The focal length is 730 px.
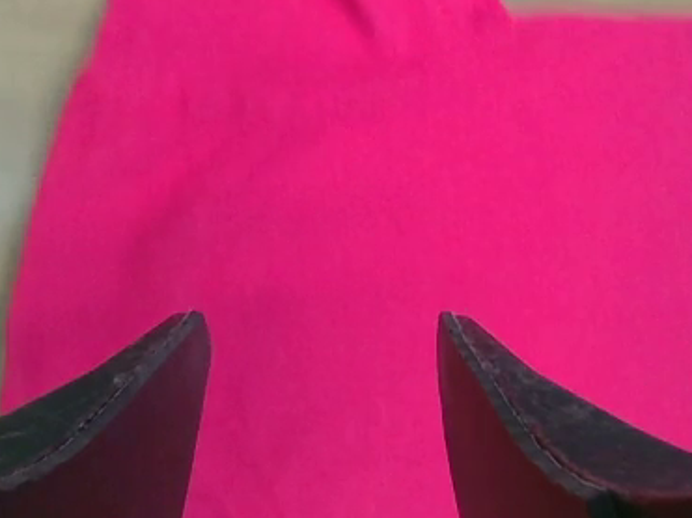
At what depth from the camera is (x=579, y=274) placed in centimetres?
38.1

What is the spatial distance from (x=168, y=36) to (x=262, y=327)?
0.411 ft

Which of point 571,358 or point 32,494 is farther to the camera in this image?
point 571,358

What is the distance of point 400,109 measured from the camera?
0.34 m

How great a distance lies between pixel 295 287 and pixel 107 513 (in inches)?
8.83

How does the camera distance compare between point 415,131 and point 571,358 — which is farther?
point 571,358

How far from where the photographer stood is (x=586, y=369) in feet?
1.25

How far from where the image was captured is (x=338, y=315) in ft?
1.06

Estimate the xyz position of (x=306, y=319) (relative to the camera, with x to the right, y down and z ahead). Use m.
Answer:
(-0.017, 0.026, 0.317)

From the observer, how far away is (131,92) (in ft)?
0.94

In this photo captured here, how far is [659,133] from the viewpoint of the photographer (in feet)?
1.33

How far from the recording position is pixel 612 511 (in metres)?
0.05

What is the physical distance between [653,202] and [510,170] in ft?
0.33

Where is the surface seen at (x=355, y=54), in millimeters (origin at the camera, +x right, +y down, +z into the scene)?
(4, -92, 329)

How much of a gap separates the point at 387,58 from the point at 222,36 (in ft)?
0.25

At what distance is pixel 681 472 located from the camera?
0.227 ft

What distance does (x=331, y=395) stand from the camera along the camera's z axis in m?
0.32

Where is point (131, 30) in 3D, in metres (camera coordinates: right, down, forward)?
(-0.085, -0.091, 0.289)

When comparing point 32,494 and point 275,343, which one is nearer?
point 32,494

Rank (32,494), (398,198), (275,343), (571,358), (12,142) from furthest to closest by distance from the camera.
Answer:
(571,358) > (398,198) > (275,343) > (12,142) > (32,494)

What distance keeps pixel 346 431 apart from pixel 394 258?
0.08 metres

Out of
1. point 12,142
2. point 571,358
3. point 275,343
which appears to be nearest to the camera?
point 12,142

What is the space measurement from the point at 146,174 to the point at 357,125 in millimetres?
97
